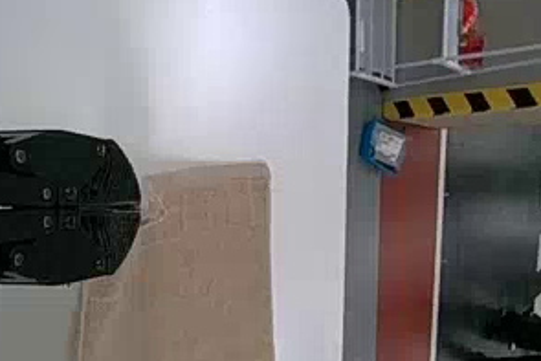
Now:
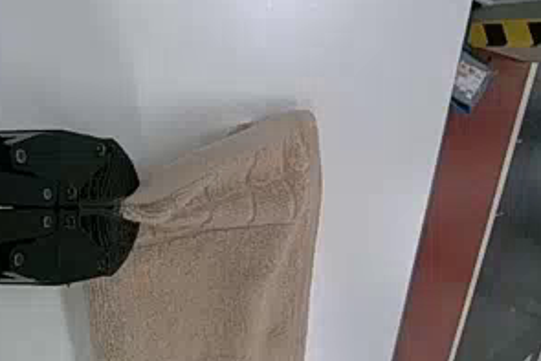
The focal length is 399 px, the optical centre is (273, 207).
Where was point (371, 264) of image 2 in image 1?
[313, 263]
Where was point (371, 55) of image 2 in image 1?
[289, 123]
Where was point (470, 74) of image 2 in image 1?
[390, 141]
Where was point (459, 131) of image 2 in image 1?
[392, 189]
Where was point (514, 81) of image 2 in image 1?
[429, 145]
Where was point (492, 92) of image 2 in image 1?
[412, 155]
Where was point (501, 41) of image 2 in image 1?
[410, 114]
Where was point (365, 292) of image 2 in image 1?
[313, 284]
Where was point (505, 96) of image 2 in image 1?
[425, 158]
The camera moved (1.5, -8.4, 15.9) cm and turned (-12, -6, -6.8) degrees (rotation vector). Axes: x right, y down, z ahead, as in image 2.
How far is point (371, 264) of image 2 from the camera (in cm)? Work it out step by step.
Same point in image 1: (313, 263)
Lens distortion: small
Corrected for the turn = (313, 263) rotated by (12, 6, 6.8) degrees = (353, 186)
Shift in y = 186 - 264 = -78 px
Pixels from centre = 186 - 207 = -21 px
Depth = (focal length · move down - pixels from centre · move ahead) / shift = (399 · (-8.4) - (-21) · 15.9) / (-78) = (-3351.6 - (-333.9)) / (-78) = -3017.7 / (-78) = 38.7 cm
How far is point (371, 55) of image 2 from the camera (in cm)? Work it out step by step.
Same point in image 1: (289, 123)
Lens distortion: small
Corrected for the turn = (289, 123) rotated by (12, 6, 6.8) degrees = (350, 34)
Shift in x = 350 - 371 = -21 px
Pixels from centre = 350 - 273 = 77 px
Depth = (focal length · move right - pixels from centre · move ahead) / shift = (399 · 1.5 - 77 · 15.9) / (-21) = (598.5 - 1224.3) / (-21) = -625.8 / (-21) = 29.8 cm
